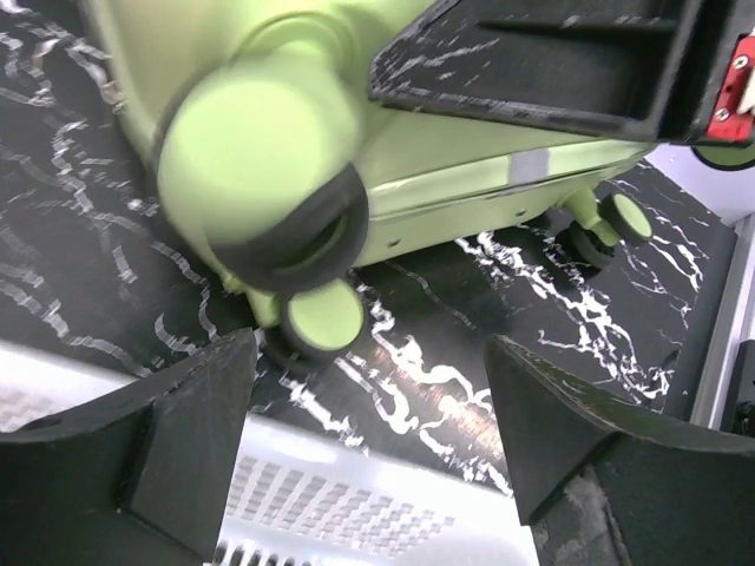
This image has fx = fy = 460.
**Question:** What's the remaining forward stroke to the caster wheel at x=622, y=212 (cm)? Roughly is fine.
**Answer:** 22 centimetres or so.

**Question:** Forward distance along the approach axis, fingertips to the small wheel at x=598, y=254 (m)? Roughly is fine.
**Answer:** Approximately 0.21 metres.

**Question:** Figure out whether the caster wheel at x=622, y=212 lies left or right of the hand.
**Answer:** Right, judging by the image.

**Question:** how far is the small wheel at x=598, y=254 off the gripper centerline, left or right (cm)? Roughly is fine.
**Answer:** Should be 20 centimetres to the right.

